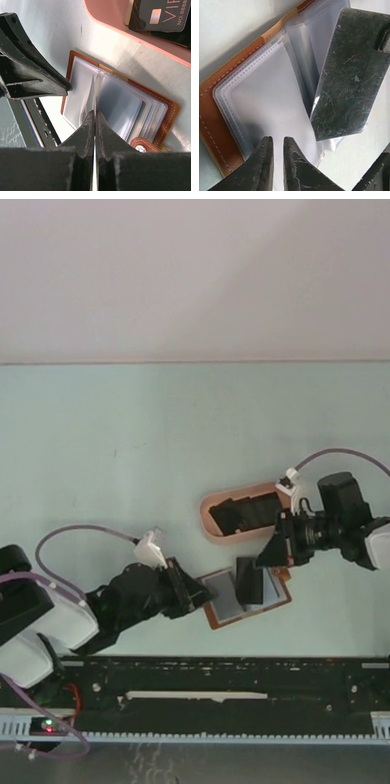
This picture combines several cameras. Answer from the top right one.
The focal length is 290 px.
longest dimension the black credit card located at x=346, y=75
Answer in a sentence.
At full length, the black credit card located at x=346, y=75 measures close to 3.3 inches.
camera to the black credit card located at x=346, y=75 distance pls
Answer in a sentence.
The black credit card located at x=346, y=75 sits 7.0 inches from the camera.
